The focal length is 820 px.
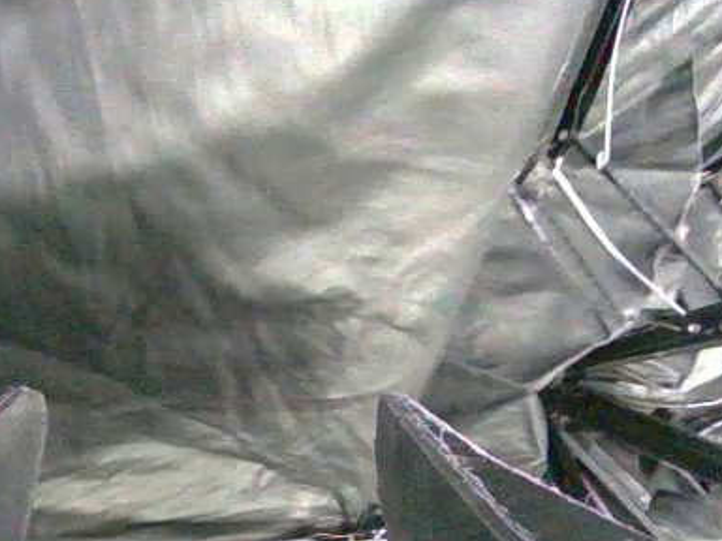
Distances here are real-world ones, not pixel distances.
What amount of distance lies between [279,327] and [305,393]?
0.068ft

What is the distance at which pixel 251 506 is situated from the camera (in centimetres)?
19.8

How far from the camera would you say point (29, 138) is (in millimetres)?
145

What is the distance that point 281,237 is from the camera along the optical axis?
0.601 ft

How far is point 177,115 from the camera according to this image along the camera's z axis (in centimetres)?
16.3

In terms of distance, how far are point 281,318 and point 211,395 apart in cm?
2.4

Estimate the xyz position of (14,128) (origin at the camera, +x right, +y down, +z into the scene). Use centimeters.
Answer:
(-6.4, -2.6, 14.3)

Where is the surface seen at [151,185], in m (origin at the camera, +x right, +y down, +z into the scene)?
(-0.043, -0.017, 0.162)

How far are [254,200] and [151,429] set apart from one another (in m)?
0.056

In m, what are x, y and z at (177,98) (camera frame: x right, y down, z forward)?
(-0.037, -0.035, 0.162)

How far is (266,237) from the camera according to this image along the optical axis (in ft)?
0.593

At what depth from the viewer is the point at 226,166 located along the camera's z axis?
0.561ft

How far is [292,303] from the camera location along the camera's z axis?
187mm

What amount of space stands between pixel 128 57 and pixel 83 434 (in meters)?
0.078

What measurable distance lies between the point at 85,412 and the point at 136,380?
0.013m

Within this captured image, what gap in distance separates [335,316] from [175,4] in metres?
0.079

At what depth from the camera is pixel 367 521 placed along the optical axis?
0.734 ft

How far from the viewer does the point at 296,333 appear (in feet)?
0.624
